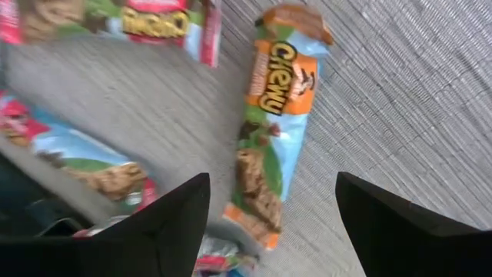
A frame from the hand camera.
Quick one: gripper-relative move to the orange bar at 268,122, all three components in meters? Count right and up and forward as positive.
[0.000, 0.019, 0.027]

